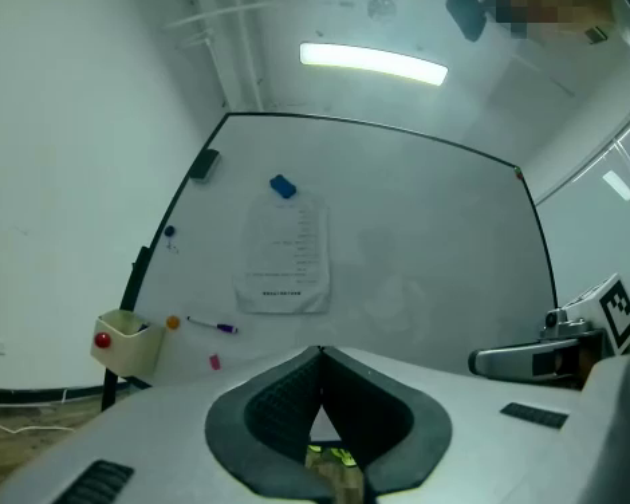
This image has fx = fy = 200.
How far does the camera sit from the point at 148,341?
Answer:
Approximately 33.6 cm
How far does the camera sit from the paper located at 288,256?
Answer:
Approximately 45.1 cm
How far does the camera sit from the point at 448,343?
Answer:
Approximately 37.6 cm
